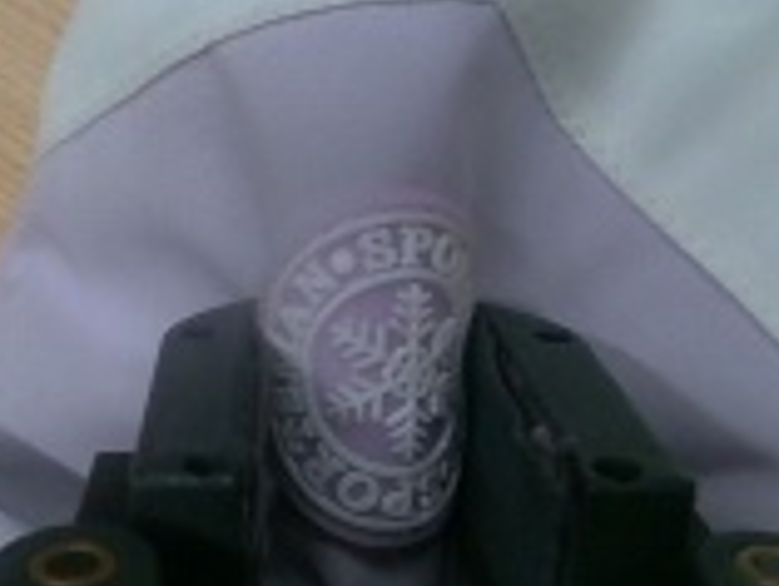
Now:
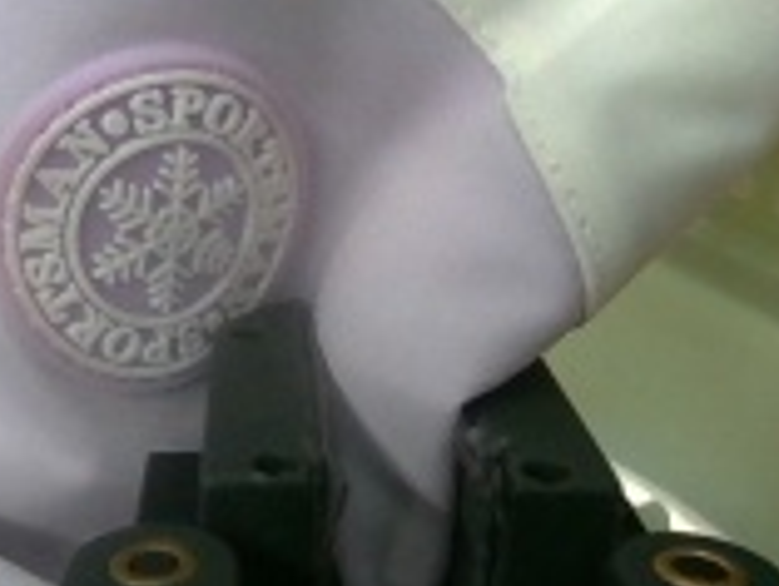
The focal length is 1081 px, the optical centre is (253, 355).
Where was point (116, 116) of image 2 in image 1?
moved
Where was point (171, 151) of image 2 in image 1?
moved
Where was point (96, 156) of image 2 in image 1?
moved
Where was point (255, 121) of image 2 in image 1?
moved
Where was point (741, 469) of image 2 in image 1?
out of view
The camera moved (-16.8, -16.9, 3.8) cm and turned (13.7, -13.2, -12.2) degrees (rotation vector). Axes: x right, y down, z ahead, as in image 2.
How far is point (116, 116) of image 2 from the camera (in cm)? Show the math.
Same point in image 1: it moved, so can't triangulate
Depth ≈ 9.1 cm
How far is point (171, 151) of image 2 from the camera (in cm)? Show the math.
Same point in image 1: it moved, so can't triangulate
Depth ≈ 9.3 cm
